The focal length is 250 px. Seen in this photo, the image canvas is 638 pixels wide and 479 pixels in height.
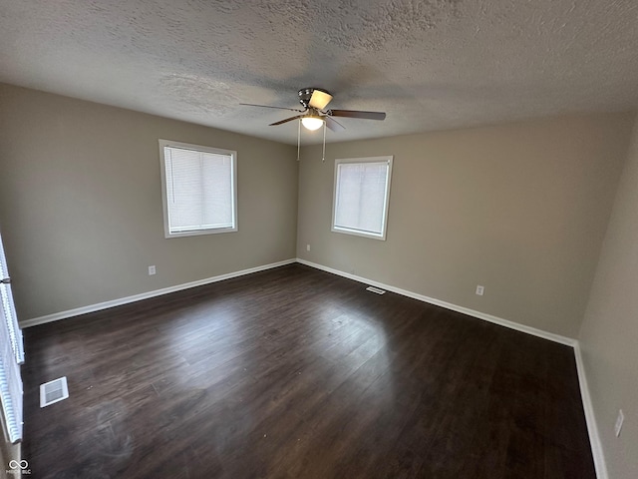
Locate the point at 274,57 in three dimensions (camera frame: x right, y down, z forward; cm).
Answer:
(-30, -122, 170)

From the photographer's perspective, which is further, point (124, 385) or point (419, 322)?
point (419, 322)

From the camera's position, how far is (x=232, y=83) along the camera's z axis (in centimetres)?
215

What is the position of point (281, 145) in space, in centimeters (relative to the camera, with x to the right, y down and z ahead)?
(-71, -178, 479)

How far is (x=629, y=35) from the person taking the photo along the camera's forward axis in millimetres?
1280

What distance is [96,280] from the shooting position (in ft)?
10.00

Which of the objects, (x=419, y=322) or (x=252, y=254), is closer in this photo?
(x=419, y=322)

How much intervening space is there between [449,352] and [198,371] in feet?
7.79

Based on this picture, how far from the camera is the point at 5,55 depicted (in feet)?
5.87

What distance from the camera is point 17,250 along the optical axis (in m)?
2.55

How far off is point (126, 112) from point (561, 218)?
505 cm

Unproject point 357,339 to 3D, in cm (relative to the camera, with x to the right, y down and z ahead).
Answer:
(41, 108, 273)

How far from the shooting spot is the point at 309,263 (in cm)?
533

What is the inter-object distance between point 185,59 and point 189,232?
2.54 metres

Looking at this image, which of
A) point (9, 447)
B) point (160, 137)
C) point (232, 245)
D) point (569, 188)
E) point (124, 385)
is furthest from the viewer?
point (232, 245)

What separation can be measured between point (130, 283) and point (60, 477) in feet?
7.77

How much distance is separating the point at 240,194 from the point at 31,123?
2402 millimetres

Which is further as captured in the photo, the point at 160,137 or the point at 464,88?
the point at 160,137

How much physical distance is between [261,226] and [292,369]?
3.04m

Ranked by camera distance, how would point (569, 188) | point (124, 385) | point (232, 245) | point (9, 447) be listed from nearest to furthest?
point (9, 447) → point (124, 385) → point (569, 188) → point (232, 245)

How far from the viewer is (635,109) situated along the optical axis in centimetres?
227

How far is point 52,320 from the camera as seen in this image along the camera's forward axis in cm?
279

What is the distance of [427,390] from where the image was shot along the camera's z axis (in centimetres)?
205
